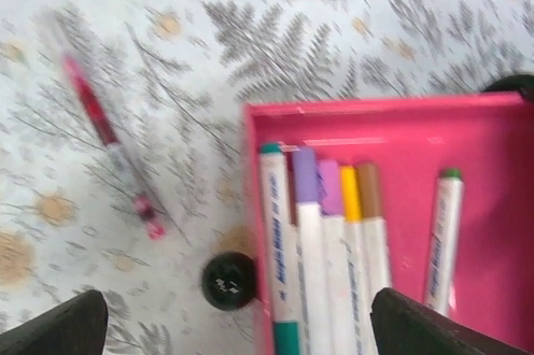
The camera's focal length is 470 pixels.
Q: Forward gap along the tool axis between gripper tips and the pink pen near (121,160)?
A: About 12.6 cm.
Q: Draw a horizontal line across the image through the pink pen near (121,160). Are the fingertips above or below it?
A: The fingertips appear below the pink pen near (121,160) in the image.
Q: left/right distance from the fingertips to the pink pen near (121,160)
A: Around 6.8 cm left.
